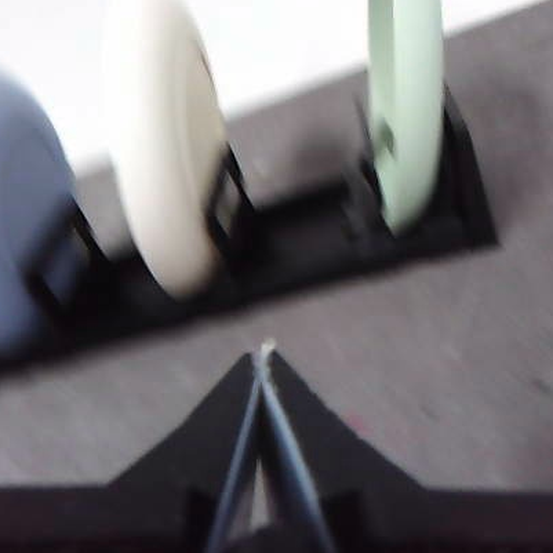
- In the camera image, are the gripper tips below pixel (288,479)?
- no
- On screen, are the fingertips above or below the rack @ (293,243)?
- below
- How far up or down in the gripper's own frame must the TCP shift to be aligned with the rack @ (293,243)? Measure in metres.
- 0.095 m down
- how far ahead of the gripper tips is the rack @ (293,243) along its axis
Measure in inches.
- 12.8 in
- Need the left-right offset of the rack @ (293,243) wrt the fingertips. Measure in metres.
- 0.023 m to the right
